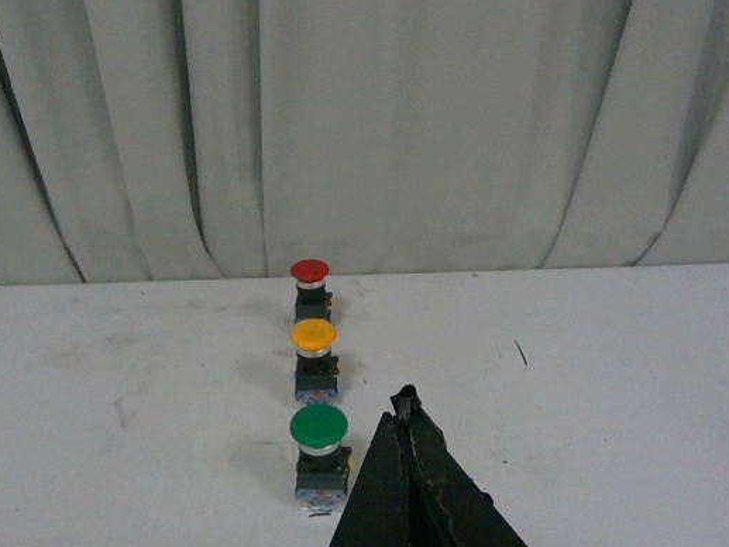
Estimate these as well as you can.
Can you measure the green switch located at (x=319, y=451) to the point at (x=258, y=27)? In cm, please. ~38 centimeters
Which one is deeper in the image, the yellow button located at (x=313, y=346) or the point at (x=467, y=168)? I think the point at (x=467, y=168).
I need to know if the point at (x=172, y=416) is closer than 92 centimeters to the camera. yep
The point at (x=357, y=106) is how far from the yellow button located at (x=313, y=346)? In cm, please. They're about 25 centimeters apart.
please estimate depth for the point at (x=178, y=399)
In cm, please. 49 centimeters, roughly.
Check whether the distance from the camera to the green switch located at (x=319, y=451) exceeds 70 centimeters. nope
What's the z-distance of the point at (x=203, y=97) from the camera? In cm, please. The camera is 53 centimeters from the point at (x=203, y=97).
